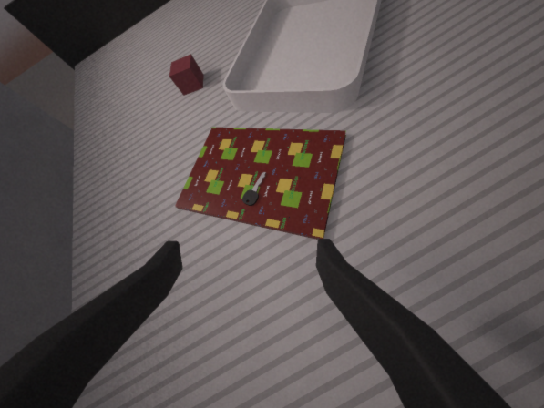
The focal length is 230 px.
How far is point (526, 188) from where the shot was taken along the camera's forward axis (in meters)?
0.212

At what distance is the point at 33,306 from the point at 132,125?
0.404m

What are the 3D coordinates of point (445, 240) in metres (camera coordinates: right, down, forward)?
(0.159, 0.033, 0.213)

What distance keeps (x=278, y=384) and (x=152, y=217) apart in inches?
10.26

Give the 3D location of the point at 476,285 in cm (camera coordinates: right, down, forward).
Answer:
(16.9, 6.7, 19.4)

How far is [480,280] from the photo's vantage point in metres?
0.195

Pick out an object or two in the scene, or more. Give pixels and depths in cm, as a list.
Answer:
- key (253,193): 27.9 cm
- block (187,75): 39.7 cm
- tray (306,48): 37.7 cm
- book (284,183): 27.6 cm

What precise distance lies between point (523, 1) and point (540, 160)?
0.246 meters

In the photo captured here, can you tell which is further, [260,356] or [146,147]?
[146,147]

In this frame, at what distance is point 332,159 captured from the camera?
0.887 ft

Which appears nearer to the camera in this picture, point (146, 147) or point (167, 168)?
point (167, 168)

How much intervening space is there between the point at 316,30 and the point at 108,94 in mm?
493

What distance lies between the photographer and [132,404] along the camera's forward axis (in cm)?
23.3

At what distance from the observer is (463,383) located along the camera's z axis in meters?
0.063

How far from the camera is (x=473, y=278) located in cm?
19.7

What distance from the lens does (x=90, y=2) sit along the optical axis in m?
0.588

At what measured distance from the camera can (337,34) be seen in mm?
369

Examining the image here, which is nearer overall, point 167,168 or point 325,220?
point 325,220
